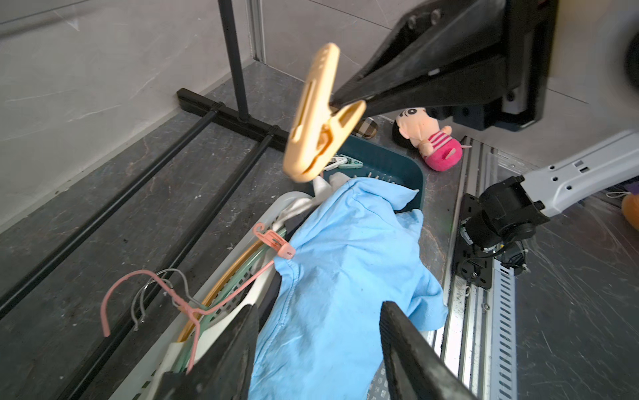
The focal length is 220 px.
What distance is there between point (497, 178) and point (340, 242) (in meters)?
0.54

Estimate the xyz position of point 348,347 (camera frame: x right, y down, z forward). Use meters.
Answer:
(0.032, 0.157, 0.240)

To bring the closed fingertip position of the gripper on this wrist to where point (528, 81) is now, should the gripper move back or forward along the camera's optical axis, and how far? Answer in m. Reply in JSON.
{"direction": "forward", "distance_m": 0.021}

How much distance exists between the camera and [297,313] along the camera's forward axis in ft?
0.77

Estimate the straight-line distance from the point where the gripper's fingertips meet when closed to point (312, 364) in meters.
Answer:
0.15

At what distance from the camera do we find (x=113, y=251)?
37.8 cm

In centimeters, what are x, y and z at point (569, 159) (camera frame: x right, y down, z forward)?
(36.3, -4.2, 32.3)

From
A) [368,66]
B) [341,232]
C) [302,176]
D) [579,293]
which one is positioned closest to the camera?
[302,176]

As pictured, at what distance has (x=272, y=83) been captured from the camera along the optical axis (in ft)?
2.27

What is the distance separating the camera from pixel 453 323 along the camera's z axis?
37.8 cm

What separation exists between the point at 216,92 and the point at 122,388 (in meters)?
0.62

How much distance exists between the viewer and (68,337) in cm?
31.1

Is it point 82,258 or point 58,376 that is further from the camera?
point 82,258

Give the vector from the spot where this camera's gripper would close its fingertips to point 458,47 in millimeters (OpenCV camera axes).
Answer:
(62, -111, 5)

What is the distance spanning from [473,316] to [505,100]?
0.40 m

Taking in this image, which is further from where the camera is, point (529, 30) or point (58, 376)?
point (58, 376)

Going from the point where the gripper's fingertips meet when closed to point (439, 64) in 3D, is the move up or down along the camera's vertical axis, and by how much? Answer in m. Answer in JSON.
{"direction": "up", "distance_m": 0.106}

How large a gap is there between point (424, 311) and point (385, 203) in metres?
0.14

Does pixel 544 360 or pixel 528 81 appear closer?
pixel 528 81

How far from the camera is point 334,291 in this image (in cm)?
24.4

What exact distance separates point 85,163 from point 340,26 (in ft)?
2.27

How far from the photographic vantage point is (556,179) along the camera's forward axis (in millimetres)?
326

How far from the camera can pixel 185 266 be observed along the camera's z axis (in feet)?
1.24

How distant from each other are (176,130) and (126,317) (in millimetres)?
391

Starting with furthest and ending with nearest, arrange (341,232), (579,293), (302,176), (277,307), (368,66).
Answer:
(579,293)
(341,232)
(277,307)
(368,66)
(302,176)

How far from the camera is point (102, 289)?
0.35 m

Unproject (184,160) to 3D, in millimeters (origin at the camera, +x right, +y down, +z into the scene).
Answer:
(-299, -64, 497)
